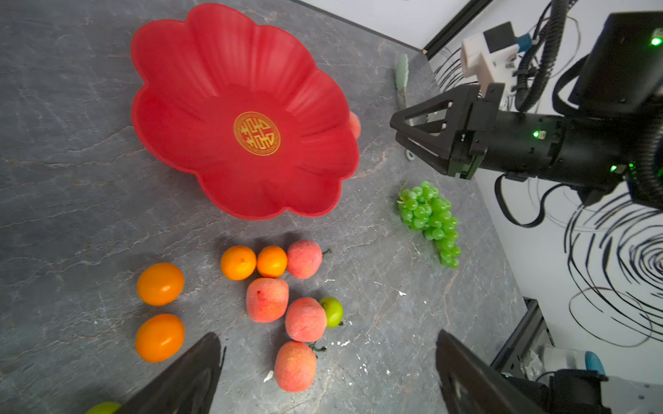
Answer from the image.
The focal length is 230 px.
* **tool tip to the red fruit bowl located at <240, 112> (inches):** 11.2
* **vertical fingertip jog to the gold emblem in wrist frame (inches):** up: 1.4
* **the pink-orange peach located at <268, 292> offset left or right of the fingertips (inches):** left: 2.3
* **the pink-orange peach located at <268, 292> camera range (inches):** 8.7
